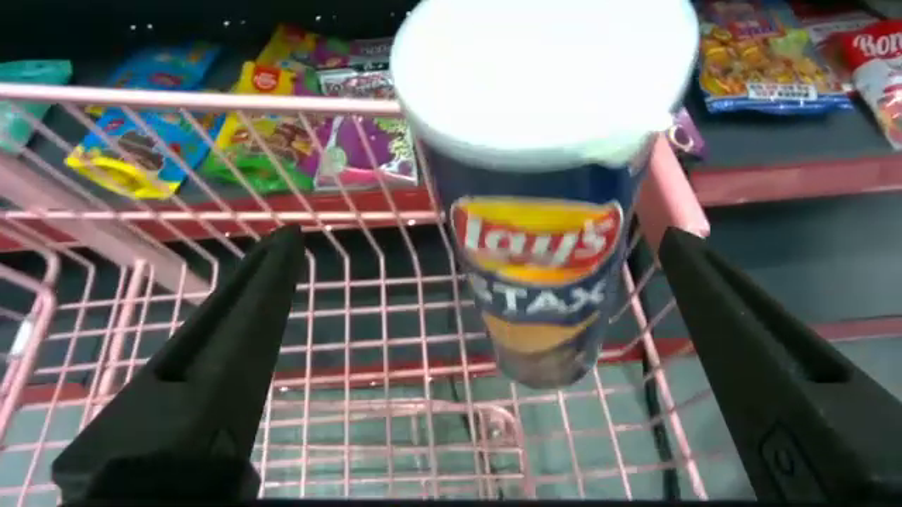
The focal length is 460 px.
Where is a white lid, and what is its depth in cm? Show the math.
Position in the image: (540, 82)
Edge pixels: (395, 85), (684, 85)
Size in the image = 684 - 395 = 289 px
Physical size ~ 6.2 cm
Distance from the camera = focal length * physical size / size in the image = 460 * 6.2 / 289 = 9.9 cm
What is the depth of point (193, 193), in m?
0.468
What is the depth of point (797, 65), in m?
0.520
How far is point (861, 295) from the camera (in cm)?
85.7
